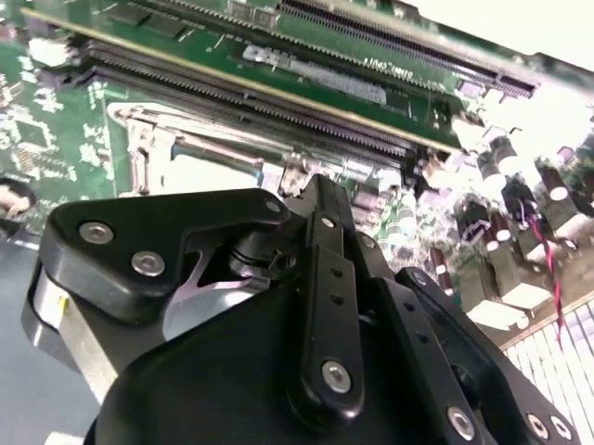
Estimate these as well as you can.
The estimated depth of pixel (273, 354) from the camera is 2.8 in.
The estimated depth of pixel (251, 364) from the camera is 2.7 in.
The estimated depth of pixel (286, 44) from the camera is 5.0 in.
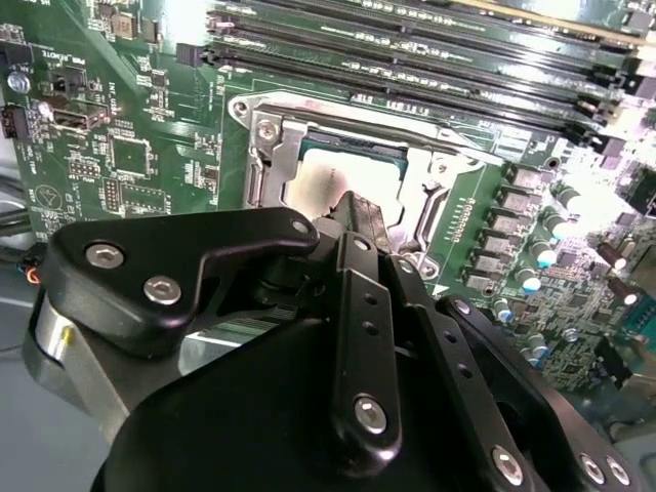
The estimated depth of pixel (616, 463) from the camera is 3.3 in.
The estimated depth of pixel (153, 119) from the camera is 6.4 in.
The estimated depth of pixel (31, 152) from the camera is 6.9 in.
